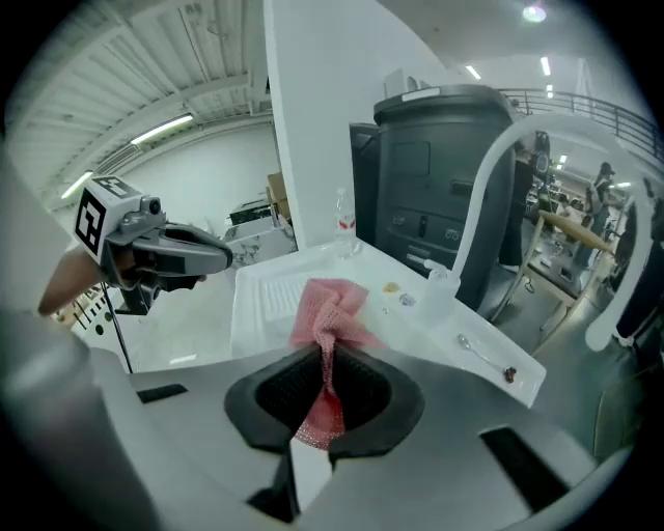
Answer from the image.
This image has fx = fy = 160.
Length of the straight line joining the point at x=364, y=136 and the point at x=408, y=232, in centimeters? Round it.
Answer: Roughly 67 cm in a straight line.
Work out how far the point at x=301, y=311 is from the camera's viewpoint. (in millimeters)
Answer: Estimated at 113 mm.
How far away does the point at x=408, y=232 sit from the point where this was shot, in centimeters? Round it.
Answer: 64 cm or so.
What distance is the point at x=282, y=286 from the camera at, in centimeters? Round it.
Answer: Somewhere near 49 cm.
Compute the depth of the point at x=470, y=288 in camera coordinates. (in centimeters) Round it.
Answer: Approximately 49 cm.
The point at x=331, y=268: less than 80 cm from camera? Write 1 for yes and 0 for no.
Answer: 1
